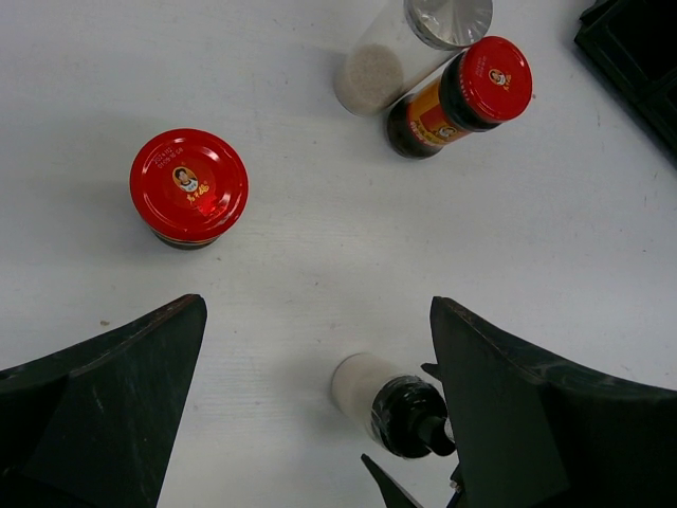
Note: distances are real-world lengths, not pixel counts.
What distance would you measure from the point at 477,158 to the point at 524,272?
5.75 inches

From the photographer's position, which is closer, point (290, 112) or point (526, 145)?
point (290, 112)

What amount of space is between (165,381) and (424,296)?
36.0cm

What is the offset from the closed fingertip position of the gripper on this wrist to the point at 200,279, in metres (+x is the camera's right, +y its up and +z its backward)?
(-0.110, -0.003, -0.218)

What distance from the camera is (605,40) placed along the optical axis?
1.624ft

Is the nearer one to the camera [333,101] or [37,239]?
[37,239]

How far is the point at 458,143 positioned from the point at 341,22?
179mm

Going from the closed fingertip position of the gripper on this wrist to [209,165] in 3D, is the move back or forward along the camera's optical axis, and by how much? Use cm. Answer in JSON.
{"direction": "forward", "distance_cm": 9.3}

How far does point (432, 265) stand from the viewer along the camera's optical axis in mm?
449

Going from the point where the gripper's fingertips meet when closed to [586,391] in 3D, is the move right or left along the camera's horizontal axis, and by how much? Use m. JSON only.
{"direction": "right", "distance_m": 0.046}

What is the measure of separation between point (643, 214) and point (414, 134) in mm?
394

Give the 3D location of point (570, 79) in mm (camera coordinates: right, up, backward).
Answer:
(309, 229, -528)

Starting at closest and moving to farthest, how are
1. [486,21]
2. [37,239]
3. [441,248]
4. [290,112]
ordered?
[486,21], [37,239], [290,112], [441,248]

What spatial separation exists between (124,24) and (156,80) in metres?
0.052

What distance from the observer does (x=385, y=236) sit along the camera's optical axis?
1.413ft

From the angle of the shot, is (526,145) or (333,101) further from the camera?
(526,145)

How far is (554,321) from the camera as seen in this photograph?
505mm

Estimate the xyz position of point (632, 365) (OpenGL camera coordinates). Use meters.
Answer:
(0.402, -0.143, -0.548)

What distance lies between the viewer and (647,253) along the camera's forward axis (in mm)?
566

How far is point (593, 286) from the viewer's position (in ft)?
1.736

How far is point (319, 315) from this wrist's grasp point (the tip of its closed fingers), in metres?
0.257

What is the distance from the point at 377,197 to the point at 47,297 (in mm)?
307

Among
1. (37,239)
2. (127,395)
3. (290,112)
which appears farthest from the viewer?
(290,112)

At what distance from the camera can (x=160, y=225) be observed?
0.233m

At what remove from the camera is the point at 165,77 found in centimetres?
36.3

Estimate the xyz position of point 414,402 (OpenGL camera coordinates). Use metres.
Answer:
(0.062, -0.106, -0.305)

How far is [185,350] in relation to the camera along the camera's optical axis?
130mm
